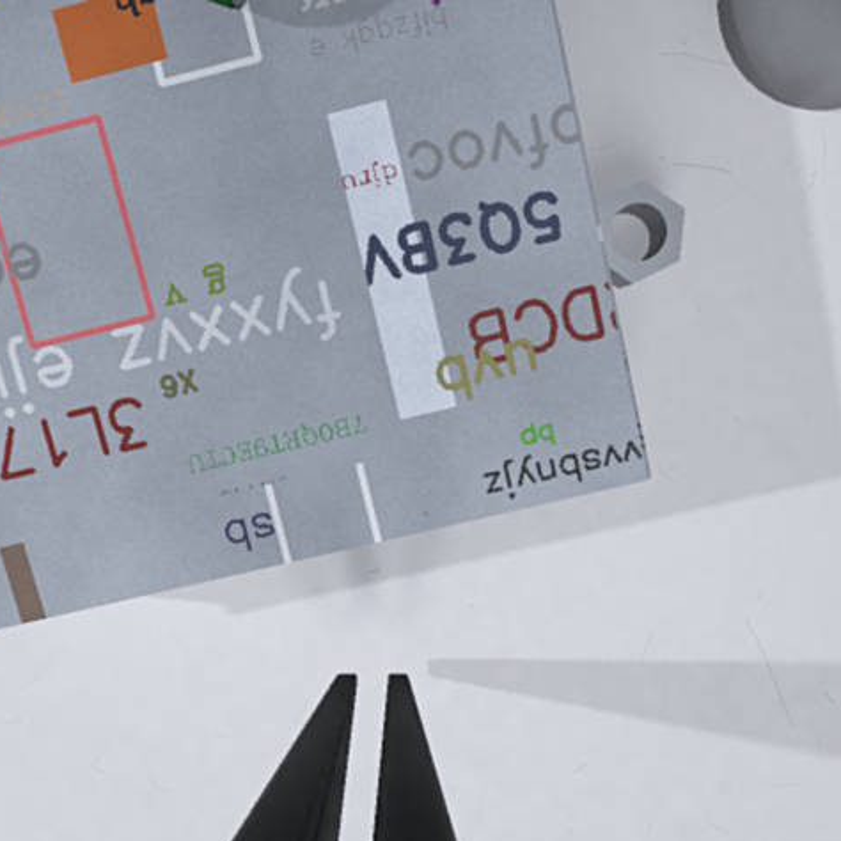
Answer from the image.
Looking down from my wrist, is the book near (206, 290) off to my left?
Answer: Yes.
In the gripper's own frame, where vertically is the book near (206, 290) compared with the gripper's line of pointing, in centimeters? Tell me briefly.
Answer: Should be 8.8 cm up.
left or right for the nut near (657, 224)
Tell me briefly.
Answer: Right, judging by the image.
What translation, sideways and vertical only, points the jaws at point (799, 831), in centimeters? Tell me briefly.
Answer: You'd go 10.9 cm right and 4.5 cm down.
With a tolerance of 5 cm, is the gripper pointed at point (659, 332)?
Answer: No.
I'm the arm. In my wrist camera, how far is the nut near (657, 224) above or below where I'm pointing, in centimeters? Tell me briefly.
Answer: That's 10.5 cm up, gripper frame.
